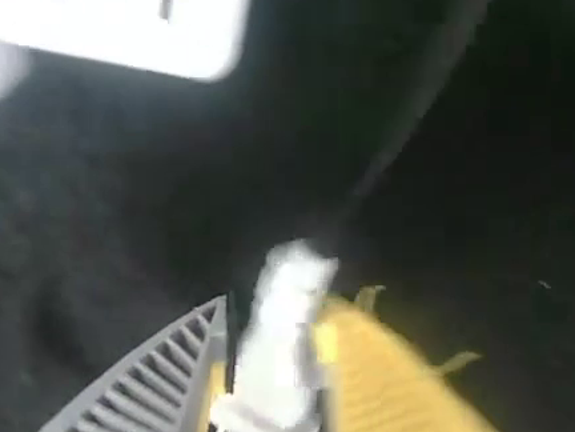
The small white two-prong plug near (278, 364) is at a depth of 11.8 cm.
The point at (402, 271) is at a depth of 12.0 cm.
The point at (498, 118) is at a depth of 10.7 cm.
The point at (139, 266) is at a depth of 11.5 cm.
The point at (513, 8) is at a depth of 9.8 cm.
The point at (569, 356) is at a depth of 13.2 cm.
